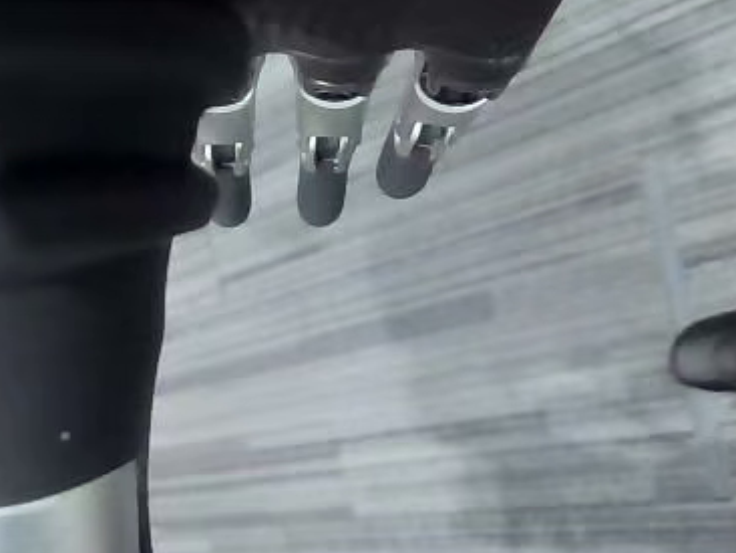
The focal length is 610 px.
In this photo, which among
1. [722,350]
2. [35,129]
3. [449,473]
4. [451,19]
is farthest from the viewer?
[449,473]

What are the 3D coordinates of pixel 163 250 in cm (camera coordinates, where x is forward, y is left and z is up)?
(6.1, 2.1, 0.3)

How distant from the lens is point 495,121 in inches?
25.15

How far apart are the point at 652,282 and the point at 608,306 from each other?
4.0 cm

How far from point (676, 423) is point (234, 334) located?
0.50 m

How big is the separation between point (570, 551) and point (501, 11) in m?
0.65

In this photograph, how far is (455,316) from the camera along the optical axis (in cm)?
68.2

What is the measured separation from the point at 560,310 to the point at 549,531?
22.7 centimetres

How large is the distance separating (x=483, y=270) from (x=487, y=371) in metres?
0.11

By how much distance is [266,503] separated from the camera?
2.646 ft

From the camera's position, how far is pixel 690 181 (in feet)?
1.94

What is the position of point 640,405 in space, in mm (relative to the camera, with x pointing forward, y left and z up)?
(625, -253, -125)

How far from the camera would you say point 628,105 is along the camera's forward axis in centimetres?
59.8

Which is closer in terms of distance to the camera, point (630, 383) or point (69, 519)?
point (69, 519)

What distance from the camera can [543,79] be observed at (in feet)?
2.04

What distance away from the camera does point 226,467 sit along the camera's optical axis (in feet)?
2.76

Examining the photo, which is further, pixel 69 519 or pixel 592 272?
pixel 592 272

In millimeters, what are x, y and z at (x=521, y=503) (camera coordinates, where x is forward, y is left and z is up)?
(653, -160, -238)

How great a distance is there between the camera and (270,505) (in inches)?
31.69

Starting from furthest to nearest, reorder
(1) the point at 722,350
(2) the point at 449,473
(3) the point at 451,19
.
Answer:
(2) the point at 449,473 > (1) the point at 722,350 > (3) the point at 451,19

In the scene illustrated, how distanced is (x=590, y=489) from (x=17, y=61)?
674 millimetres

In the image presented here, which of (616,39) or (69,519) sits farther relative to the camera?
(616,39)

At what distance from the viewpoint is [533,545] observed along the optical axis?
65.1 centimetres
